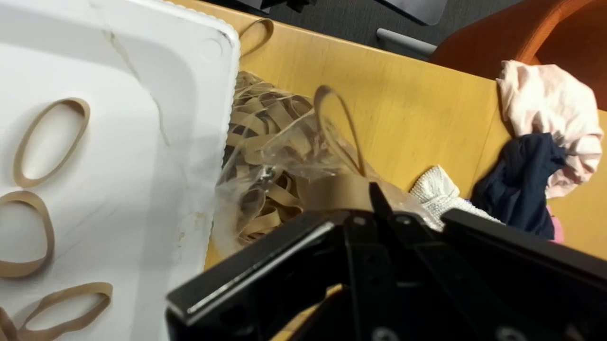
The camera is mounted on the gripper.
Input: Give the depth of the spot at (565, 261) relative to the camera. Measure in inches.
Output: 3.9
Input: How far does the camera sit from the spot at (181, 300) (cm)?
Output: 8.8
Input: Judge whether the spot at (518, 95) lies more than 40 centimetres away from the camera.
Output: Yes
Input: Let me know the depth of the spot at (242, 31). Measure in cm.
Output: 37.0
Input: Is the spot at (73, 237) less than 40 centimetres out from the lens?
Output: Yes
